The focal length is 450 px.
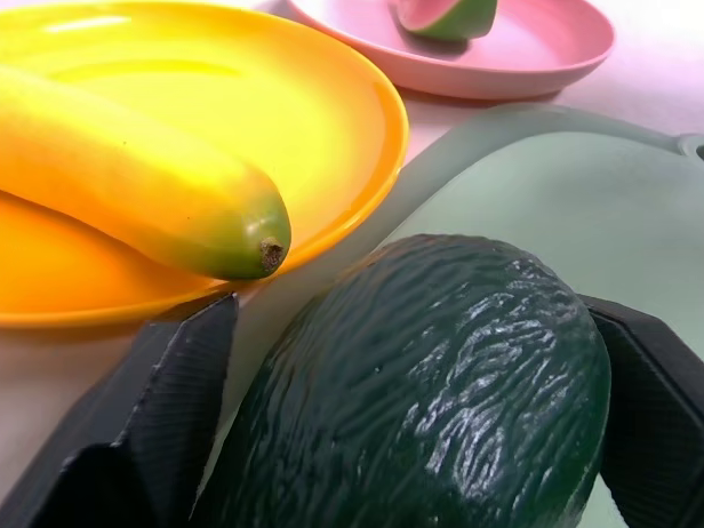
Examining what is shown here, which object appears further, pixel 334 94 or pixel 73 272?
pixel 334 94

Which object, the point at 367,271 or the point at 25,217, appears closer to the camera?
the point at 367,271

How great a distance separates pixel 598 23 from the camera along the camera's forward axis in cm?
25.9

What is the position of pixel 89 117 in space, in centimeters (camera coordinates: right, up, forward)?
(-6.9, 3.9, 11.7)

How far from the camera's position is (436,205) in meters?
0.162

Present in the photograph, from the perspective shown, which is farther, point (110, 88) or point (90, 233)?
point (110, 88)

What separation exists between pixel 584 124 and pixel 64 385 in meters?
0.236

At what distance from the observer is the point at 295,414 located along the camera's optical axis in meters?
0.062

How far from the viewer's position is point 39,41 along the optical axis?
19.9cm

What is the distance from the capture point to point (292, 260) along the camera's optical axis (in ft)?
0.398

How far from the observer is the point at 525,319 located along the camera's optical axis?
7.0 centimetres

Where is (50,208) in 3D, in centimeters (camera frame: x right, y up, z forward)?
(-8.5, 1.6, 12.5)

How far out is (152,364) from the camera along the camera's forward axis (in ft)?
0.215

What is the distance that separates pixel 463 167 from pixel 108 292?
0.445ft

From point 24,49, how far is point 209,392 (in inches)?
7.98

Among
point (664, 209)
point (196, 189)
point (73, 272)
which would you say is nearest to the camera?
point (196, 189)

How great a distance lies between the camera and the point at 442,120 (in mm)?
210

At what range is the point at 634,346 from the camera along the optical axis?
0.071 metres

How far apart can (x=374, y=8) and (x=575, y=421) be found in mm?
298

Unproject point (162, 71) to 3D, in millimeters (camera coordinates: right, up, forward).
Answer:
(-90, 92, 212)

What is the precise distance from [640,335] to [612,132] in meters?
0.182

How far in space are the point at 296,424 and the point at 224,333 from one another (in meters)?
0.036

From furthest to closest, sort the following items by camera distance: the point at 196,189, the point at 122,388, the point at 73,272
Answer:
1. the point at 73,272
2. the point at 196,189
3. the point at 122,388
